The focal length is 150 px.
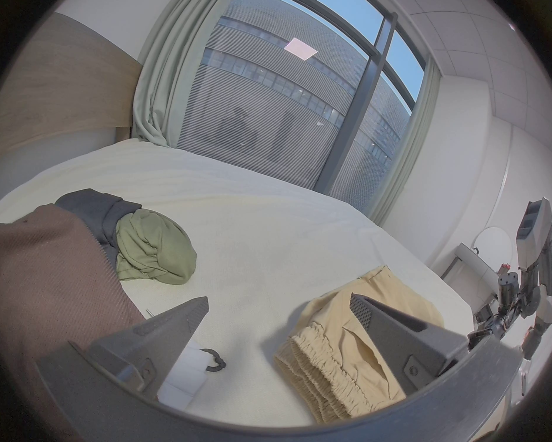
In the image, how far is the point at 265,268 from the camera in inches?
10.05

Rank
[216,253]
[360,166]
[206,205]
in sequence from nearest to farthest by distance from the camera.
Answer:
[216,253]
[206,205]
[360,166]

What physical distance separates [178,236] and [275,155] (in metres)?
1.177

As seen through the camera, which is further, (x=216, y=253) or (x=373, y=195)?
(x=373, y=195)

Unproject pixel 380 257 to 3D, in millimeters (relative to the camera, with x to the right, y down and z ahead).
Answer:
(400, 140, 503)

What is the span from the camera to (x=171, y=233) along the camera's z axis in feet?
0.592

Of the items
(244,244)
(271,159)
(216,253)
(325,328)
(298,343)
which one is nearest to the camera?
(298,343)

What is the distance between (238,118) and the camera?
957 millimetres

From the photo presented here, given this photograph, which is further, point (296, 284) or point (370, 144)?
point (370, 144)

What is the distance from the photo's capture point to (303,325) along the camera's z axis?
15.2cm

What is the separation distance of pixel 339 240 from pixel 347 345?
0.393 meters

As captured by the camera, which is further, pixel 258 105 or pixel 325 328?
pixel 258 105

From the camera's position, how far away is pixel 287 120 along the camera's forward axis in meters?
1.083

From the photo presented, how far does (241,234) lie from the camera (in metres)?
0.312

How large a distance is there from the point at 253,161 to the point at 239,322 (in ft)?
3.886

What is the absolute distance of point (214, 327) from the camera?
0.140 metres

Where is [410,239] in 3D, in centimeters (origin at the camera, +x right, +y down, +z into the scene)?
(163.1, 21.9, 147.3)

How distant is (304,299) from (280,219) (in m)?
0.262

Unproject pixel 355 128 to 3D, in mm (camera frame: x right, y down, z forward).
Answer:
(718, -828, 1145)

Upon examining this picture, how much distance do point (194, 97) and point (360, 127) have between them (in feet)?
4.663

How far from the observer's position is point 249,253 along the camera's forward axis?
27.4 centimetres

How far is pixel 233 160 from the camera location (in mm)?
1112

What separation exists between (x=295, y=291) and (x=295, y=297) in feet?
0.044
